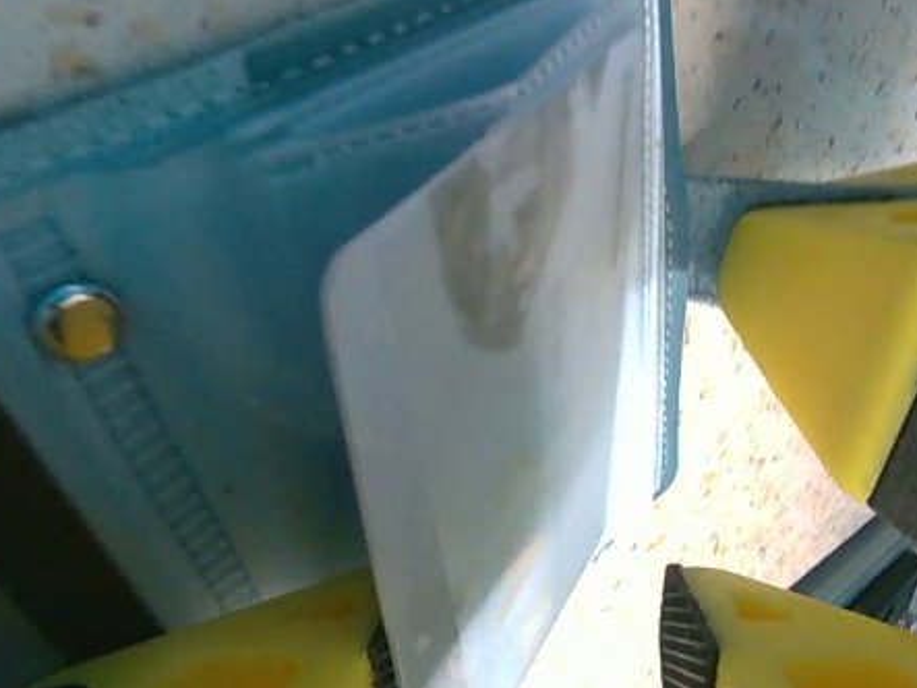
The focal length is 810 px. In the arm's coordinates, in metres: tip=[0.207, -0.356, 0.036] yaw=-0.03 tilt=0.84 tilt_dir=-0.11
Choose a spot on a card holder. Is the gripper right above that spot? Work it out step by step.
Card holder: at (162, 166)
Going straight down, the gripper lands at: (505, 576)
Gap right in the picture ≈ -0.021 m
Gap up in the picture ≈ 0.053 m
Picture right, in the arm's axes = (cos(yaw), sin(yaw)) = (cos(-0.03), sin(-0.03)) = (1.000, -0.030)
Picture up, in the arm's axes = (-sin(yaw), cos(yaw)) = (0.030, 1.000)
Move = gap right × picture right + gap up × picture up = -0.021 × (1.000, -0.030) + 0.053 × (0.030, 1.000) = (-0.019, 0.054) m
Target = tip + move = (0.207, -0.356) + (-0.019, 0.054) = (0.188, -0.302) m
Distance to move = √((-0.019)² + 0.054²) = 0.057 m
Lined up (within 0.02 m)? 0.057 ≥ 0.02, so no
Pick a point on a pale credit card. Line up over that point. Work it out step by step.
Pale credit card: at (493, 415)
Going straight down, the gripper lands at: (505, 576)
Gap right in the picture ≈ 0.001 m
Gap up in the picture ≈ 0.023 m
Picture right, in the arm's axes = (cos(yaw), sin(yaw)) = (cos(-0.03), sin(-0.03)) = (1.000, -0.030)
Picture up, in the arm's axes = (-sin(yaw), cos(yaw)) = (0.030, 1.000)
Move = gap right × picture right + gap up × picture up = 0.001 × (1.000, -0.030) + 0.023 × (0.030, 1.000) = (0.002, 0.023) m
Target = tip + move = (0.207, -0.356) + (0.002, 0.023) = (0.209, -0.333) m
Distance to move = √(0.002² + 0.023²) = 0.023 m
Lined up before the move (within 0.02 m)? 0.023 ≥ 0.02, so no
